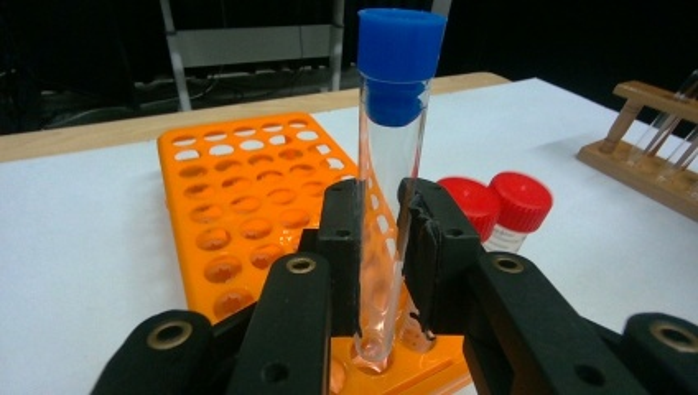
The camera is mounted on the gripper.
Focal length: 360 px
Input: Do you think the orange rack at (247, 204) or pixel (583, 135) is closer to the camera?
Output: It's the orange rack at (247, 204).
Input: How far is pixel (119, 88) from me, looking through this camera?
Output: Depth: 1.418 meters.
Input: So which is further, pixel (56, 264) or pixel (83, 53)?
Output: The more distant is pixel (83, 53).
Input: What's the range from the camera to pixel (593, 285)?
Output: Roughly 0.251 meters.
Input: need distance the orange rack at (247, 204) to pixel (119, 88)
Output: Somewhere around 1.541 meters.
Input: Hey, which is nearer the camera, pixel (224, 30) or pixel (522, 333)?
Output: Pixel (522, 333).
